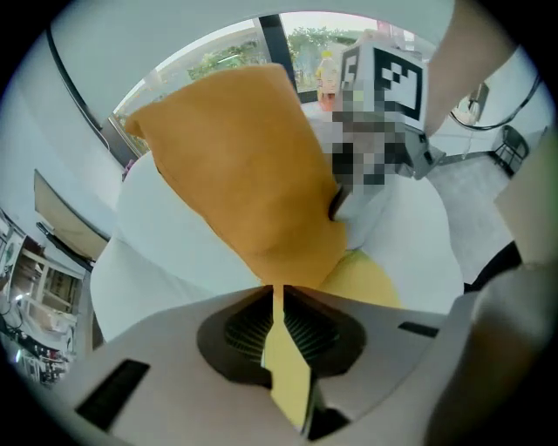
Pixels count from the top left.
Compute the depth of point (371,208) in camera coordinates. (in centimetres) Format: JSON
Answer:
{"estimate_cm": 26.2}
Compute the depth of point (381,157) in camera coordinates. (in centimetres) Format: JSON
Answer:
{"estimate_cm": 9.8}
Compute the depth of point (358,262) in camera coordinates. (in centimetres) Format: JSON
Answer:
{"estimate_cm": 27.0}
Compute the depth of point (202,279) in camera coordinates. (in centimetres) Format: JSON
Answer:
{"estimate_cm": 23.8}
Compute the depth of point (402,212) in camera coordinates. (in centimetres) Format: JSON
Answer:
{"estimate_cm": 23.6}
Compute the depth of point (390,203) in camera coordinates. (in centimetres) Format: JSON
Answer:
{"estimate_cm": 25.8}
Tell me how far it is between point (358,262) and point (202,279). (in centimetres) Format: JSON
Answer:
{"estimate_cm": 34.3}
